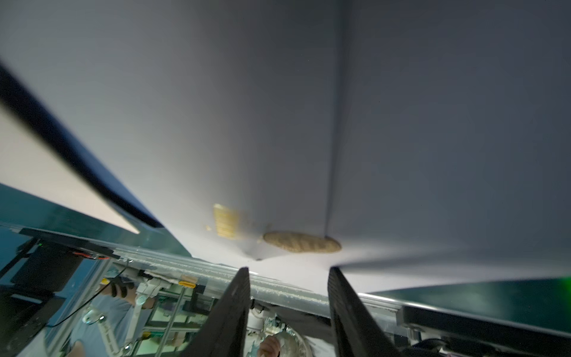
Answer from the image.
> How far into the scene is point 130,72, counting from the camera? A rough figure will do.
~3 cm
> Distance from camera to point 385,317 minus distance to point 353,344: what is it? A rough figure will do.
~8 cm
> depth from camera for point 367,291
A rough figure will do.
~11 cm
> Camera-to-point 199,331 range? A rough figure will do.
~7 cm
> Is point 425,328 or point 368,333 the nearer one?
point 368,333
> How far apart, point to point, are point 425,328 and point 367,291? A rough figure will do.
~5 cm
